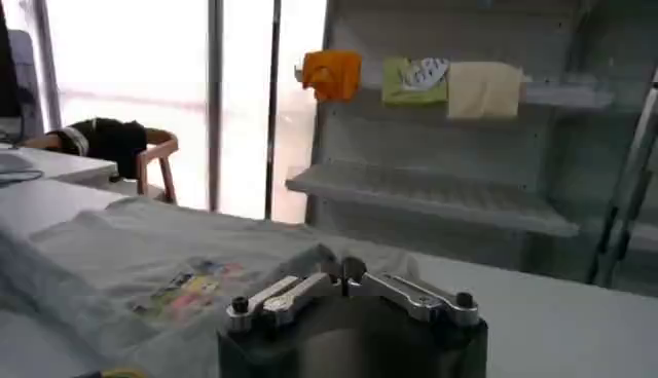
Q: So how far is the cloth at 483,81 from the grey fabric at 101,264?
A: 97.1 cm
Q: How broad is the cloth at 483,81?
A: 18.8 cm
